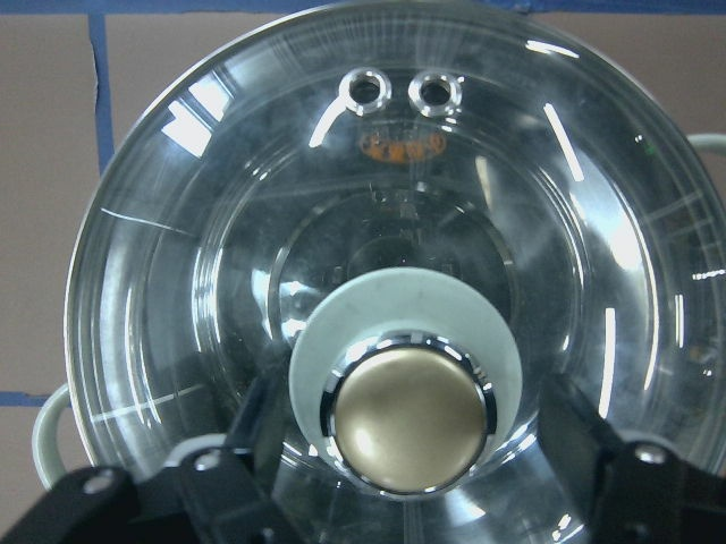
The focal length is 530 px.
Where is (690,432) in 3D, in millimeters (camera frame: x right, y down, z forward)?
(110, 56, 183)

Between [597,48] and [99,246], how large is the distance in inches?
10.84

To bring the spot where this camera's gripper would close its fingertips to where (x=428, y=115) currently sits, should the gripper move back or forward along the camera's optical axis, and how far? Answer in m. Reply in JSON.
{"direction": "forward", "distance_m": 0.023}

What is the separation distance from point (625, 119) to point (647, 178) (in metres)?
0.021

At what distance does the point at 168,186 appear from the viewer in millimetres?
191

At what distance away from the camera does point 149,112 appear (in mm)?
178

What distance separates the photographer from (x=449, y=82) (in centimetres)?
17.9

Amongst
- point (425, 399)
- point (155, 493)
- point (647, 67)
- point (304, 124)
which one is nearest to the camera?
point (155, 493)

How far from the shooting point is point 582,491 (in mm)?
118

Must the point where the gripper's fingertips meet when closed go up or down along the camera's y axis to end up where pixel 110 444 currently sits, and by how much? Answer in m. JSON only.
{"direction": "down", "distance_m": 0.027}

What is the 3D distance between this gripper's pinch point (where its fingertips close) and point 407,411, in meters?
0.032

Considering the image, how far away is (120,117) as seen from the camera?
12.25 inches

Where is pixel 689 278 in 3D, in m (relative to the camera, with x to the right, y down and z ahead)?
(0.106, 0.003, 0.176)

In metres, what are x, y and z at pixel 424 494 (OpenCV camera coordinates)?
(0.013, 0.056, 0.133)

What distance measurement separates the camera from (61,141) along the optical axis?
314 millimetres

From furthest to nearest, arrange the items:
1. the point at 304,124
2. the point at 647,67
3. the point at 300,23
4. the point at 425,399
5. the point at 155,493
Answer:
the point at 647,67 → the point at 304,124 → the point at 300,23 → the point at 425,399 → the point at 155,493

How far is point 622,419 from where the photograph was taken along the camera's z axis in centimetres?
19.5

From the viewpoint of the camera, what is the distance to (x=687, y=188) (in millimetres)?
167

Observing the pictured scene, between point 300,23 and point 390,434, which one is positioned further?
point 300,23

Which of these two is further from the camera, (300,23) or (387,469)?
(300,23)

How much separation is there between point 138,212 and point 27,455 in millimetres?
258

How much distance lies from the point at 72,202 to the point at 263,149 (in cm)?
18.8

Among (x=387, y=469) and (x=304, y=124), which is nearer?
(x=387, y=469)

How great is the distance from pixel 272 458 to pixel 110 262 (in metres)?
0.101

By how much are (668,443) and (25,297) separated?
354mm

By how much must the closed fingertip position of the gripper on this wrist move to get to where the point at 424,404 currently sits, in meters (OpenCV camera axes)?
(0.001, -0.006, -0.031)

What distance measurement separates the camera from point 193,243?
0.204 m
